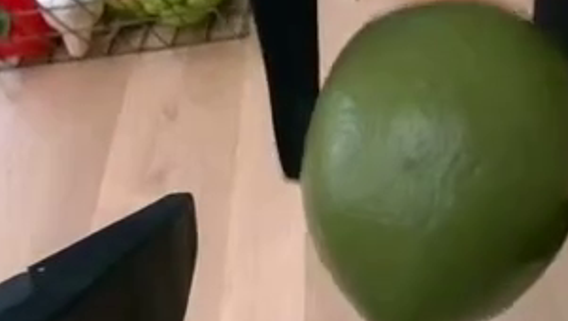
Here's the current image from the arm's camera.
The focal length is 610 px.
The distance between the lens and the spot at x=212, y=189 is 38 cm.
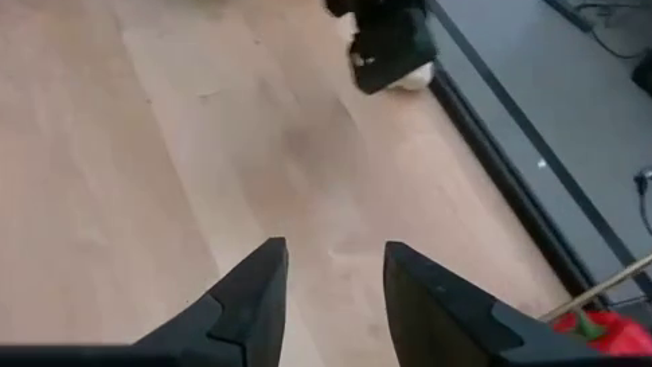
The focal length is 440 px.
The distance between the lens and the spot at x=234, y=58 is 45 cm.
